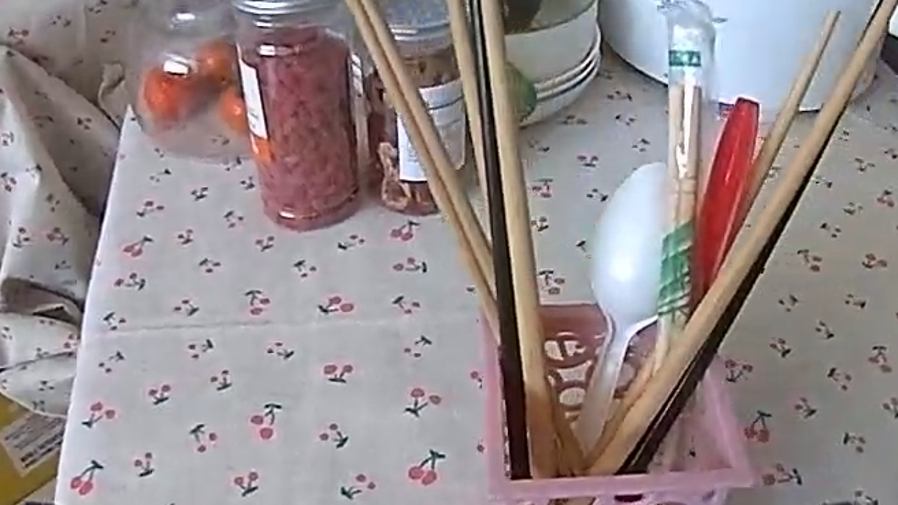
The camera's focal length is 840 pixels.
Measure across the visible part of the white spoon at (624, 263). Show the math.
Actual size ≈ 8.3 cm
Edges: (609, 410), (635, 169)
Apparent size = √((635 − 609)² + (410 − 169)²) = 242 px
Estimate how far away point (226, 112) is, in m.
0.51
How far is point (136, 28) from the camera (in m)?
0.49
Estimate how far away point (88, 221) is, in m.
0.62
